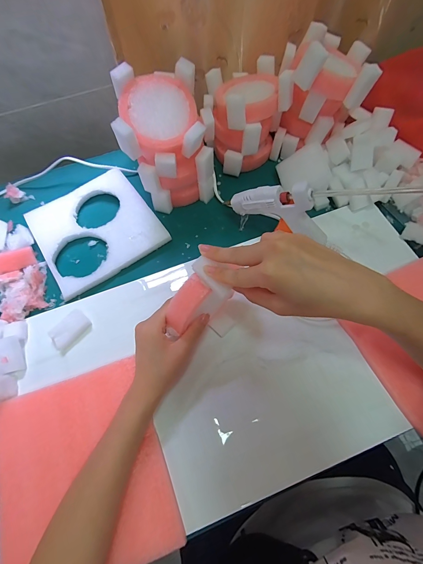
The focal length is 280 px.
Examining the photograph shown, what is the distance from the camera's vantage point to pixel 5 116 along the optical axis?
1.789 feet

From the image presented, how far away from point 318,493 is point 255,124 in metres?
0.571

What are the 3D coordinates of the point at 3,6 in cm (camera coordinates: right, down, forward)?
(-31.4, -41.6, 42.2)

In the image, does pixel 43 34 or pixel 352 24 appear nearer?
pixel 43 34

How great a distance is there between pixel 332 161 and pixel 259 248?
333mm

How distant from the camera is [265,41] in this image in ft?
1.517

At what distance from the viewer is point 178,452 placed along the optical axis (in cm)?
31.2

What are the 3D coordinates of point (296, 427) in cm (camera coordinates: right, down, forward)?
(9.7, 16.6, 31.9)

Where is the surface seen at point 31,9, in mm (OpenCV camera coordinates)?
(-281, -425, 436)

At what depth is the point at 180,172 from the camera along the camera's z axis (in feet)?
1.350

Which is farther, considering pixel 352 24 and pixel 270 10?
pixel 352 24

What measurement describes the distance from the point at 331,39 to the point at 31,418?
0.662 meters

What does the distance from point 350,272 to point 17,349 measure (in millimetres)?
392

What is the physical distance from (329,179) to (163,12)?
0.375 m

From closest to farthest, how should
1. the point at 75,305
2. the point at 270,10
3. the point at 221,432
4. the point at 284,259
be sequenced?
1. the point at 284,259
2. the point at 221,432
3. the point at 75,305
4. the point at 270,10

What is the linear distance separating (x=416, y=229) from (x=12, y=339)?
22.40 inches

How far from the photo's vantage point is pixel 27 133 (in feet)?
1.901

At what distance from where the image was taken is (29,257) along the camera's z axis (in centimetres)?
42.5

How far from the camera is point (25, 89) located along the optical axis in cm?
51.8

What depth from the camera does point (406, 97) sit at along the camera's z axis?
18.32 inches

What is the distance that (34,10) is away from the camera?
0.438m

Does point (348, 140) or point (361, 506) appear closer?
point (361, 506)

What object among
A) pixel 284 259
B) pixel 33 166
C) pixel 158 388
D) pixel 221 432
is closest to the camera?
pixel 284 259
